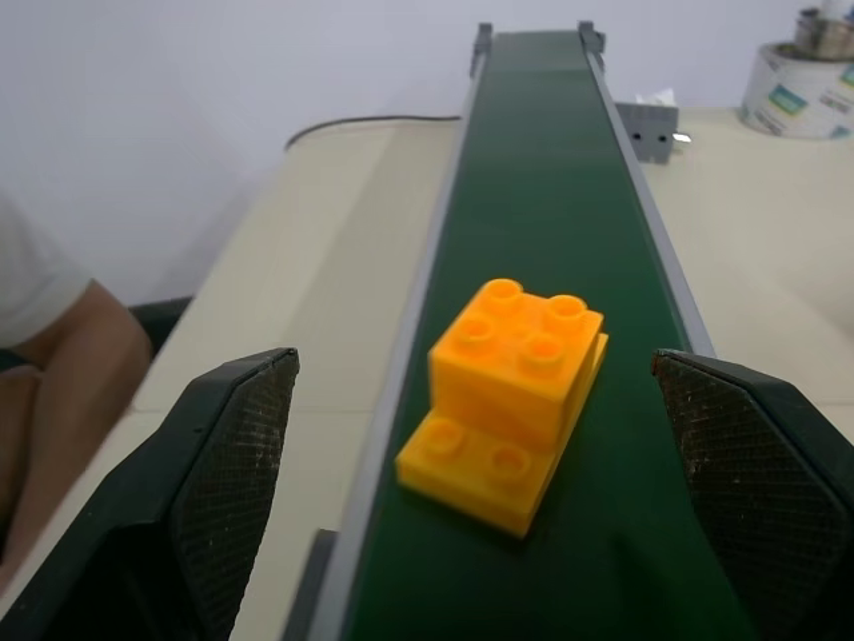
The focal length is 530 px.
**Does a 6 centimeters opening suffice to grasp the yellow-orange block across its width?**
Yep

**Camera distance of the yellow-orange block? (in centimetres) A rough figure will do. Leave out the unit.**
11

